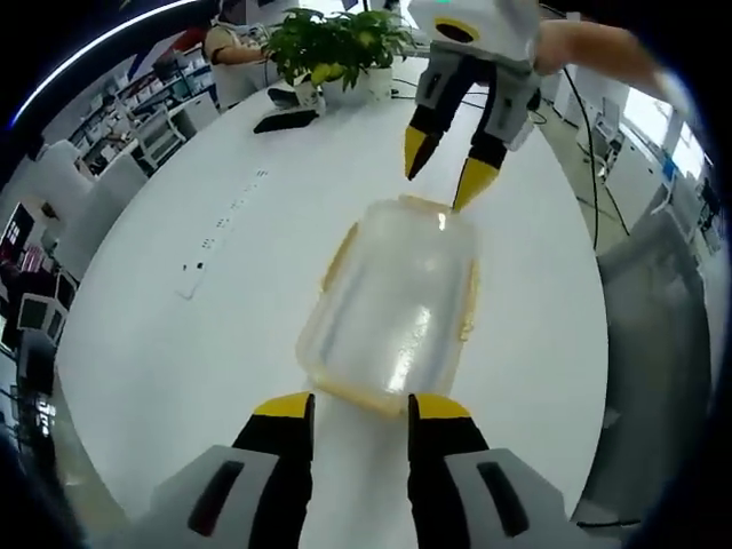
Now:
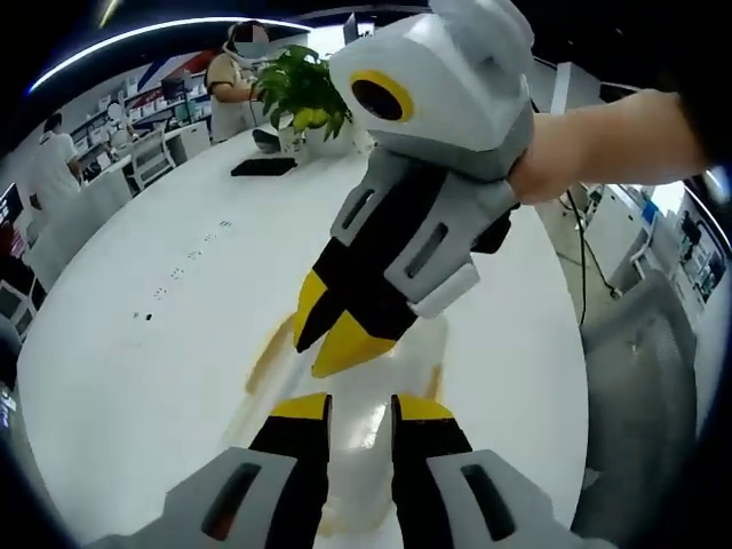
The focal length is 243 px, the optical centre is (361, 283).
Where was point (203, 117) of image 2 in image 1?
[204, 89]
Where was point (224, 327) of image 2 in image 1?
[278, 259]
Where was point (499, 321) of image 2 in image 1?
[521, 242]
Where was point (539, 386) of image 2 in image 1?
[560, 301]
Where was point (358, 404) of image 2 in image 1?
[407, 309]
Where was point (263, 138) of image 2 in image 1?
[279, 96]
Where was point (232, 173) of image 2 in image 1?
[255, 131]
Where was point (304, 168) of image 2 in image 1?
[327, 118]
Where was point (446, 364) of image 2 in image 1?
[479, 275]
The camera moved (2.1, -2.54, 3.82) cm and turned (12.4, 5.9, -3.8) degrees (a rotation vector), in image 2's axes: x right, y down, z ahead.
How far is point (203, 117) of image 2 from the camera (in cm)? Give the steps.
In image 1: (204, 89)
Lens distortion: too large to triangulate
Estimated depth ≈ 265.2 cm
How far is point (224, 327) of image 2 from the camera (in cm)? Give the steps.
In image 1: (278, 259)
Lens distortion: too large to triangulate
Estimated depth ≈ 23.4 cm
